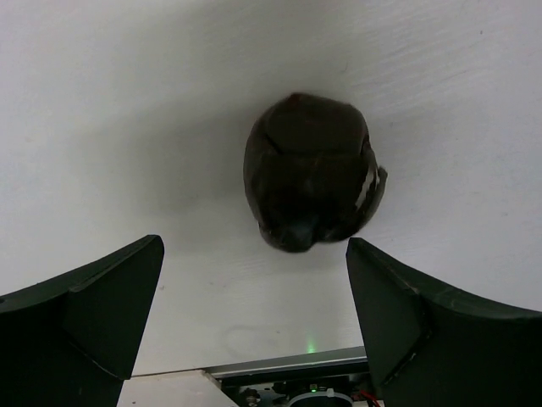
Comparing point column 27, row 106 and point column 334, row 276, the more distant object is point column 334, row 276.
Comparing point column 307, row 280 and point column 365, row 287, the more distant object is point column 307, row 280.
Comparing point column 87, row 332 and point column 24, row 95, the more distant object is point column 24, row 95.
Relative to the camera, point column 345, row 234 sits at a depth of 5 inches.
